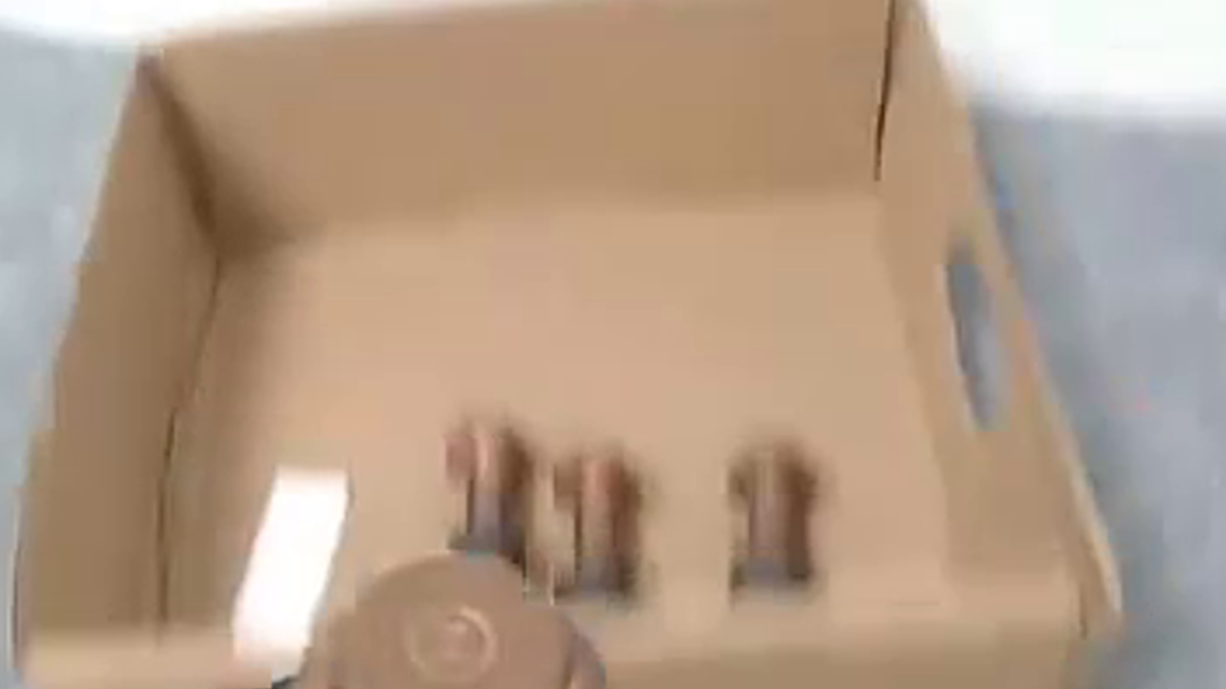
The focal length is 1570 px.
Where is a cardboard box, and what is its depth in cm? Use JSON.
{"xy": [677, 220], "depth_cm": 42.4}
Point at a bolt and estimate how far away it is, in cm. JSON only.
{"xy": [767, 481], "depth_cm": 34.9}
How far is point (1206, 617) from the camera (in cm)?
33.6
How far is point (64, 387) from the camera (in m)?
0.323
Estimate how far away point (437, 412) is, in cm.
38.8
